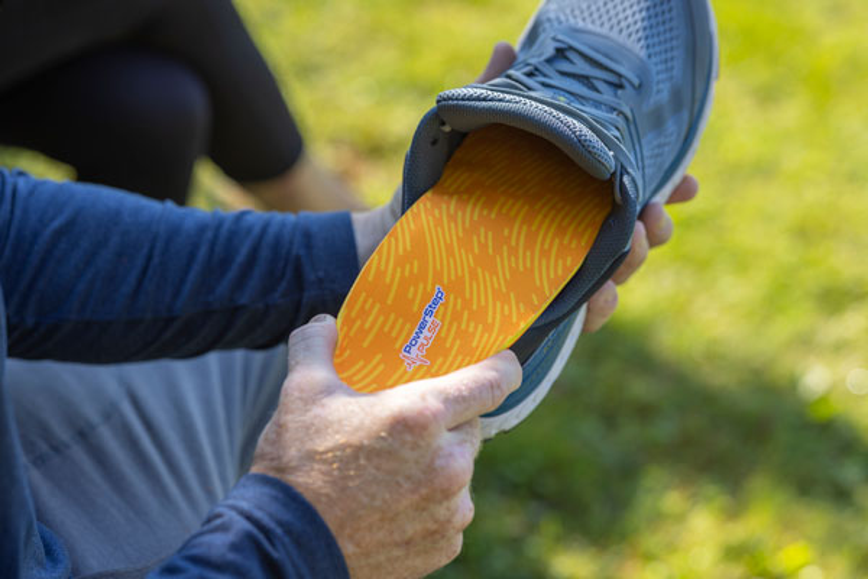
Tell me how far into the scene the powerstep logo at [423, 333] sits, measured from the camera. -> 628 mm
How far is the shoe tongue from where the picture was taken? -> 627 mm
Is it the case that the spot at pixel [684, 469] is closer to the camera than the spot at pixel [481, 285]? -> nope
What distance is there between the spot at pixel [684, 469] and the orange insole at [470, 261]? -> 328 mm
Give me the depth of the orange insole. -> 661 mm
What distance is there between the shoe tongue at [530, 120] and the powerstep logo at [423, 333]? -> 112 mm
What's the camera depth reading for the spot at pixel [517, 327]? -> 634 mm
What distance is the spot at pixel [494, 298] from the camera at? -> 649 mm
